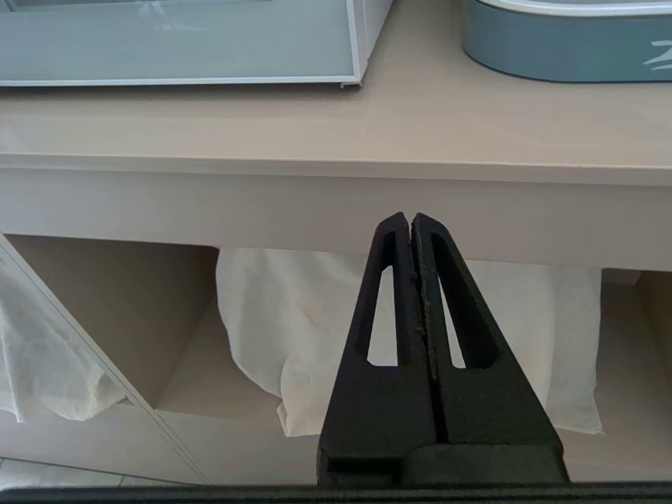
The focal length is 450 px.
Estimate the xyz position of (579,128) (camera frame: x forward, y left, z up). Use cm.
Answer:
(31.4, -17.6, 9.0)

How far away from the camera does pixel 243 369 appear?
0.710 metres

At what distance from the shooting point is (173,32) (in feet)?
1.237

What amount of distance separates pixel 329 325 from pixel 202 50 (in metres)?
0.372

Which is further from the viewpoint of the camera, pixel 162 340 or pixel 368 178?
pixel 162 340

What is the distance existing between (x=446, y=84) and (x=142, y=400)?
65.3cm

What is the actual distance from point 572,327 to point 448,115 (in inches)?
14.22

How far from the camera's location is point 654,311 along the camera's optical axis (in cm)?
71.7

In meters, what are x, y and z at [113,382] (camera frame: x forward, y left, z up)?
(0.761, 0.362, -0.213)

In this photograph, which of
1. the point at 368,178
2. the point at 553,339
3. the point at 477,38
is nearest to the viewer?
the point at 368,178

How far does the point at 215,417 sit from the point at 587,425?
56.8 centimetres

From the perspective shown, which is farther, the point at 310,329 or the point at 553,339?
the point at 310,329

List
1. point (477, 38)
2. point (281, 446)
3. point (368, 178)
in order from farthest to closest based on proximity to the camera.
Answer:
point (281, 446) > point (477, 38) > point (368, 178)

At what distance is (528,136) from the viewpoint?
1.030 feet

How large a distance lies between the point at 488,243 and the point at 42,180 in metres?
0.376

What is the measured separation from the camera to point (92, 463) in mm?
1042

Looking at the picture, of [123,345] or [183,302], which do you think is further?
[183,302]

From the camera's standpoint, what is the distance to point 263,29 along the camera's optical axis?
1.173 feet

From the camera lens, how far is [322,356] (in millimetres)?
657

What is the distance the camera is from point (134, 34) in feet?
1.266

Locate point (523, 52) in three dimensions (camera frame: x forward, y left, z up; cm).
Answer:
(36.4, -15.6, 16.7)

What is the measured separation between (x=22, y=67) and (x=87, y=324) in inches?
12.62

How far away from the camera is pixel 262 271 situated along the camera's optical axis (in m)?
0.590
